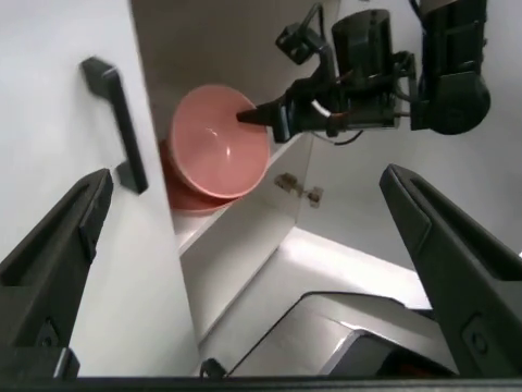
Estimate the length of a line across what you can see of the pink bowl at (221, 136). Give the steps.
Physical span ≈ 15.1 cm
Edges: (208, 194), (232, 88)
Span in pixels = √((232 − 208)² + (194 − 88)²) = 109 px
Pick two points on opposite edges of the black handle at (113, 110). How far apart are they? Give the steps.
Physical span ≈ 10.4 cm
Edges: (95, 57), (141, 192)
Span in pixels = √((141 − 95)² + (192 − 57)²) = 143 px
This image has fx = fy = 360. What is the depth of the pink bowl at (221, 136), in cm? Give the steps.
Depth = focal length × physical span / span in pixels = 360 × 15.1 / 109 = 49.9 cm
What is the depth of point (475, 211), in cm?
60.7
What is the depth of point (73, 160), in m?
0.238
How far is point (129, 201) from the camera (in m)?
0.306
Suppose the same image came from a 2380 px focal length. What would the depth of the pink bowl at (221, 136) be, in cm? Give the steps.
Depth = focal length × physical span / span in pixels = 2380 × 15.1 / 109 = 329.7 cm
